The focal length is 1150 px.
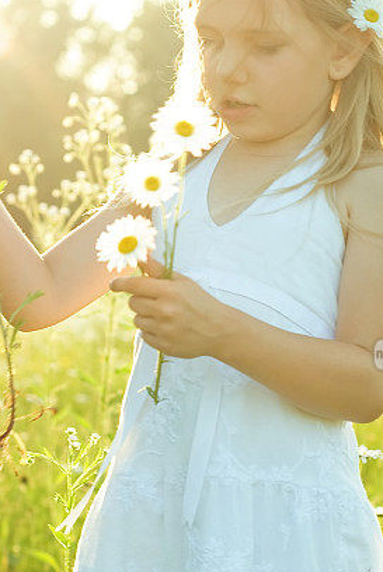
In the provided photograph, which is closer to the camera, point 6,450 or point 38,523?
point 6,450

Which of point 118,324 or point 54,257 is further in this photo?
point 118,324

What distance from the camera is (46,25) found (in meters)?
36.1

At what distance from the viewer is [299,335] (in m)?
1.56

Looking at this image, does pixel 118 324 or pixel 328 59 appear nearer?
pixel 328 59

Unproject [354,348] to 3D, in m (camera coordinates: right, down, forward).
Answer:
(0.23, 0.09, 1.59)

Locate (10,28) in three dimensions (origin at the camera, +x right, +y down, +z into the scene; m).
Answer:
(-5.57, -7.92, 36.16)

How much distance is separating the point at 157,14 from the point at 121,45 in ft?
7.57

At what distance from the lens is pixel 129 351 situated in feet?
13.9

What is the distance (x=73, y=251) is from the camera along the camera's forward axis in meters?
1.86

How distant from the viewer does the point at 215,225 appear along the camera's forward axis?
68.4 inches

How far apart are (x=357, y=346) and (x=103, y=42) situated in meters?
36.9

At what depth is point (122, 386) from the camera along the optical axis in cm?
299

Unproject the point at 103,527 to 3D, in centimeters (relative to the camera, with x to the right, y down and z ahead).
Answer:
(-13, 35, 165)

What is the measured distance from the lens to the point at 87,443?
1.85 meters

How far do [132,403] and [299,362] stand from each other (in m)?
0.32

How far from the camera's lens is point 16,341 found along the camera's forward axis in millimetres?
1515

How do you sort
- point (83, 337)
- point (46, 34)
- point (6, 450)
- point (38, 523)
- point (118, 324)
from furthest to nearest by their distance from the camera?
point (46, 34) > point (83, 337) > point (38, 523) > point (118, 324) > point (6, 450)

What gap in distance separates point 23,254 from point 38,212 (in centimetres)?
133

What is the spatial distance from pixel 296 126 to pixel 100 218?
355mm

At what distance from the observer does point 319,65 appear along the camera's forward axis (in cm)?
172

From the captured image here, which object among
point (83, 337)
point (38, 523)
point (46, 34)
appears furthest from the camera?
point (46, 34)

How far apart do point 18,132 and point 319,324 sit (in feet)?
103
